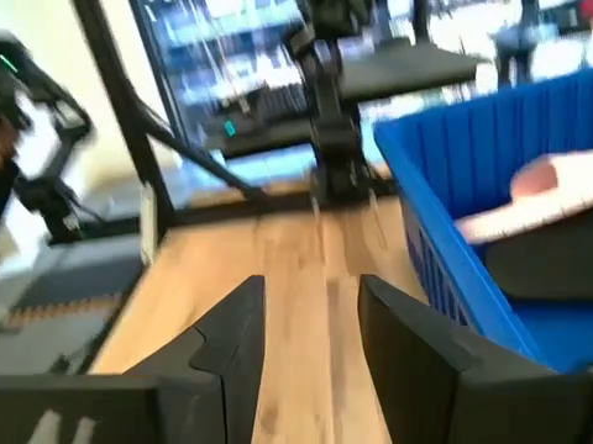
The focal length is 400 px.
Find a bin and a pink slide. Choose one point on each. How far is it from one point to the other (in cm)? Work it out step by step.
Bin: at (456, 148), depth ~ 56.0 cm
Pink slide: at (571, 180), depth ~ 47.3 cm
Gap in the image plane ~ 11.2 cm
Depth gap = 56.0 - 47.3 = 8.7 cm
Distance = sqrt(gap in the image plane**2 + depth gap**2) = sqrt(11.2**2 + 8.7**2) = 14.2 cm
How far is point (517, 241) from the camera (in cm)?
50.3
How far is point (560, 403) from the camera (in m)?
0.040
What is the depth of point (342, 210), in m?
0.779
